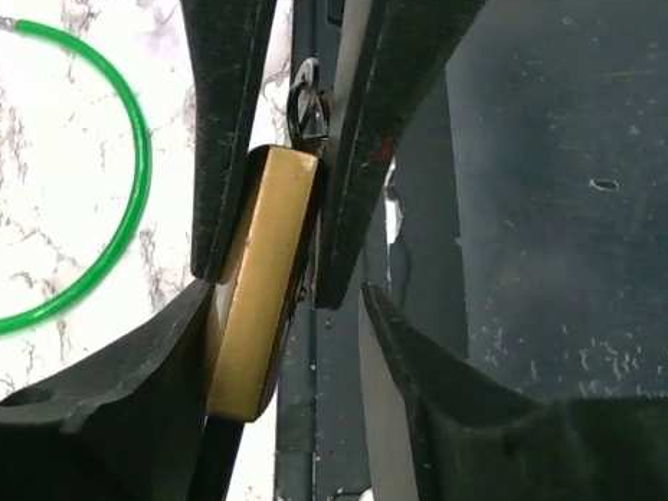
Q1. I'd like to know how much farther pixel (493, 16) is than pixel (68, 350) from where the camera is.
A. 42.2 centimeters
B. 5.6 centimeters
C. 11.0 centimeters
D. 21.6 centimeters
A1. C.

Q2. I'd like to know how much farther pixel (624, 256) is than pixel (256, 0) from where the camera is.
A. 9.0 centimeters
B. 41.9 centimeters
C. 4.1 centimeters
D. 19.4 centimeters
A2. B.

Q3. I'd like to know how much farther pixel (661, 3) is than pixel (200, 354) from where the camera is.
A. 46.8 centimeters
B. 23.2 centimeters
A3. A.

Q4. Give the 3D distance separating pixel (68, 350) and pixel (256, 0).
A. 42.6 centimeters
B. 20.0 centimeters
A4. A.

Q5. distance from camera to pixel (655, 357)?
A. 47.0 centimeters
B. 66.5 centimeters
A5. A.

